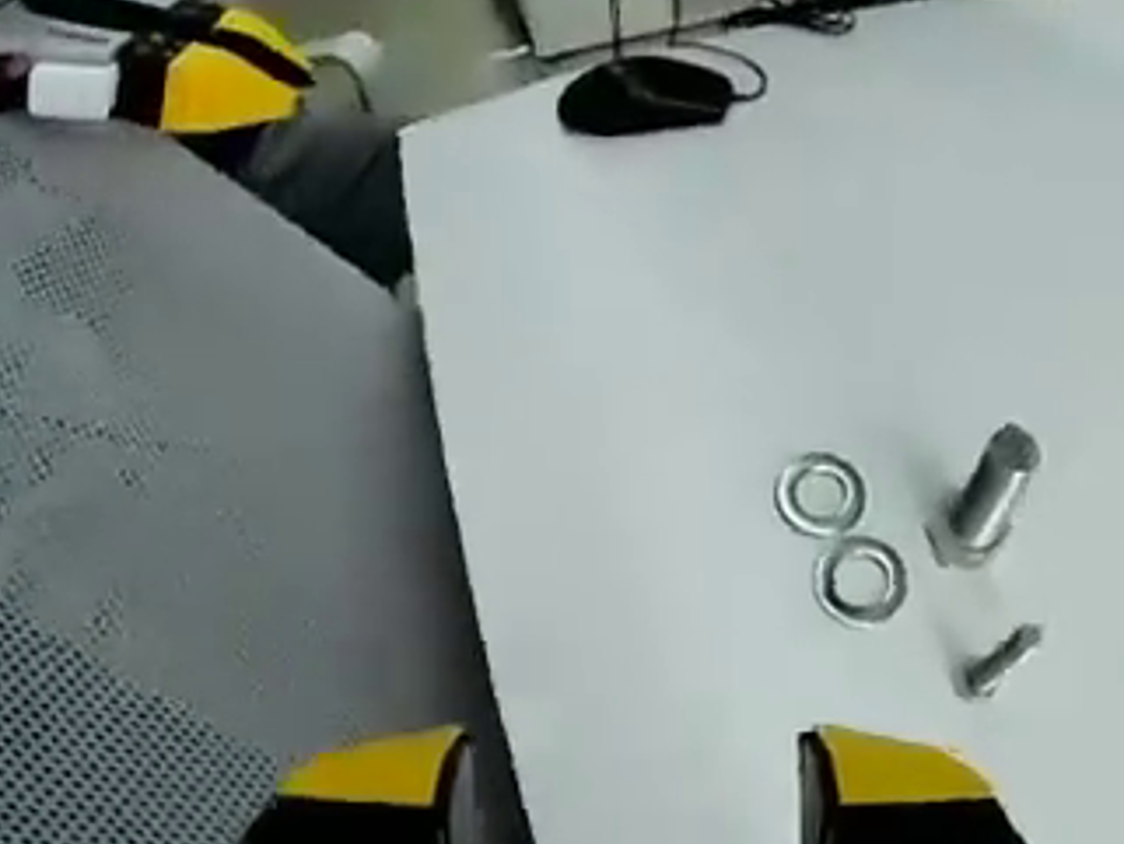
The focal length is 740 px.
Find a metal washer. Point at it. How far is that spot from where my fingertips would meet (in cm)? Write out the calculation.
Where the fingertips would meet: at (664, 712), depth ≈ 12.8 cm
Metal washer: at (817, 467), depth ≈ 29.8 cm
Ahead = object depth - fingertip depth = 29.8 - 12.8 = 17.0 cm
Right of the fingertips ≈ 7.8 cm
Down from the fingertips ≈ -3.2 cm
Straight-line distance = √(ahead² + right² + down²) = √(17.0² + 7.8² + (-3.2)²) = 19.0 cm
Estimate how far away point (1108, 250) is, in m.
0.341
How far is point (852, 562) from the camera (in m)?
0.273
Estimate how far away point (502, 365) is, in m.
0.358
